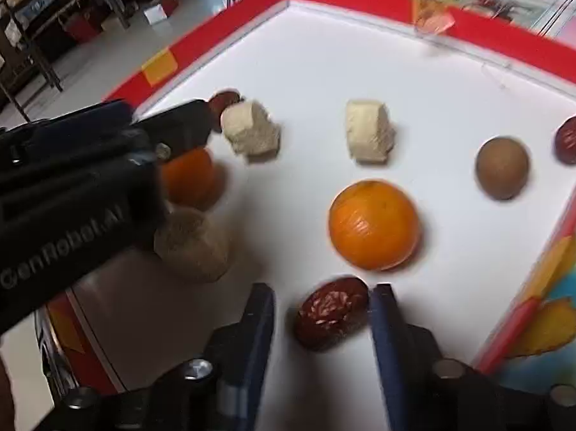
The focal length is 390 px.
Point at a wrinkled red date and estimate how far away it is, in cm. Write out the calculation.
Position in the image: (334, 309)
Edges: (294, 337), (367, 289)
Apparent size = sqrt((367 - 294)^2 + (337 - 289)^2) = 87 px
Real size ≈ 3.0 cm
Distance = focal length * real size / apparent size = 390 * 3.0 / 87 = 13.4 cm
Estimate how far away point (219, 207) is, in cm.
18.1
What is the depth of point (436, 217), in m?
0.153
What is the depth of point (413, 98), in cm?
20.0
